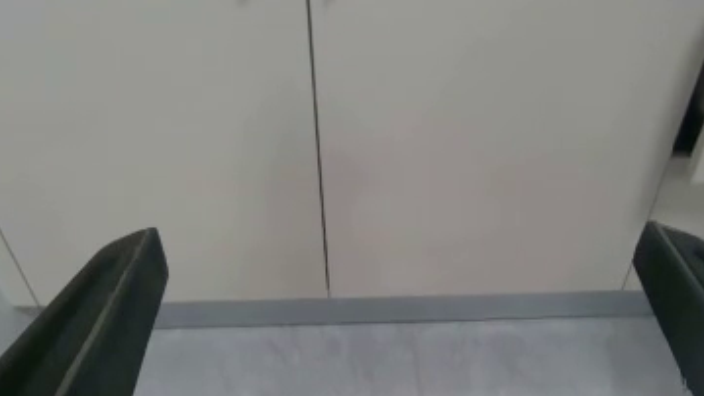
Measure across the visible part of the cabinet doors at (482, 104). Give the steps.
Actual size ≈ 40.4 cm
Endpoints: (318, 104), (683, 104)
Size in the image = 683 − 318 = 365 px
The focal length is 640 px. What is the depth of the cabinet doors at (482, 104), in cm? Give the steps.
Depth = focal length × actual size / size in the image = 640 × 40.4 / 365 = 70.8 cm
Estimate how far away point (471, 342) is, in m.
1.044
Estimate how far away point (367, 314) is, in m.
1.075
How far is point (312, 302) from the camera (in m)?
1.055
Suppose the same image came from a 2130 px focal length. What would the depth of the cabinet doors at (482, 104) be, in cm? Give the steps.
Depth = focal length × actual size / size in the image = 2130 × 40.4 / 365 = 235.8 cm
